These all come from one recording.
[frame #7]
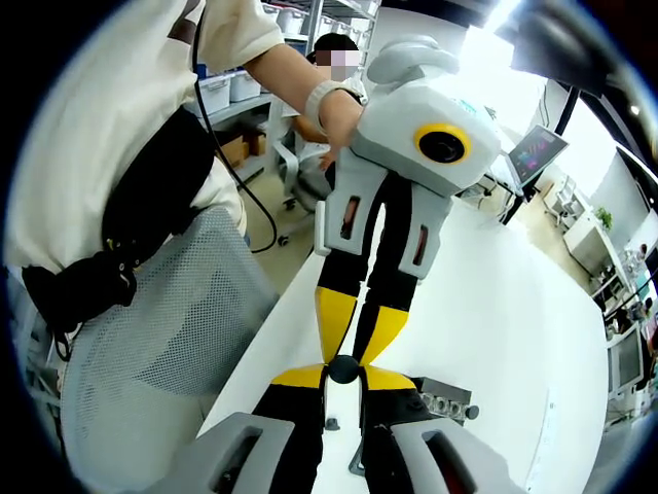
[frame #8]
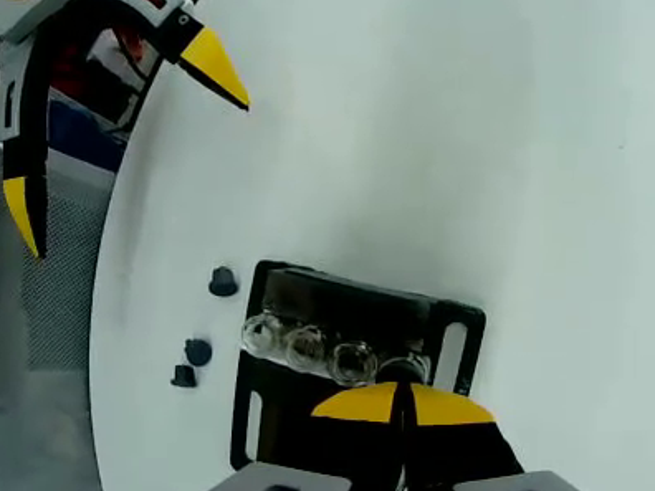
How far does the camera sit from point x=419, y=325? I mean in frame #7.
305 mm from the camera.
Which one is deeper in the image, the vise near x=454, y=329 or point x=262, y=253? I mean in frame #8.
Point x=262, y=253 is further away.
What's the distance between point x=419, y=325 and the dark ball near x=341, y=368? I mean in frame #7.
They're about 229 mm apart.
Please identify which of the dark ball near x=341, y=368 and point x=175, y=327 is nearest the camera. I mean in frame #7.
The dark ball near x=341, y=368 is closest.
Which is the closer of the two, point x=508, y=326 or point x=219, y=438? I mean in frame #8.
Point x=508, y=326, it seems.
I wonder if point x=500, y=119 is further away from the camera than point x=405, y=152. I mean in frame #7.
yes
